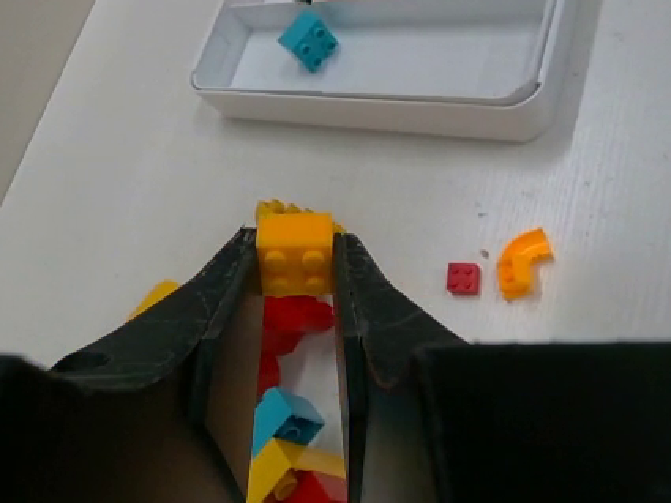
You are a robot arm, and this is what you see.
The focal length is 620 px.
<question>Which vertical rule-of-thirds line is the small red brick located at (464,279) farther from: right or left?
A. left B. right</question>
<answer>A</answer>
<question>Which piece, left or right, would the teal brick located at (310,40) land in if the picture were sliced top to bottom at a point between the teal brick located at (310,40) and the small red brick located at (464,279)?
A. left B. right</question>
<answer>A</answer>
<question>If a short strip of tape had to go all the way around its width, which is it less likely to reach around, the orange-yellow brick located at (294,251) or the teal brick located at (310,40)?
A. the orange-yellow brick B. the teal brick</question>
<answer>B</answer>
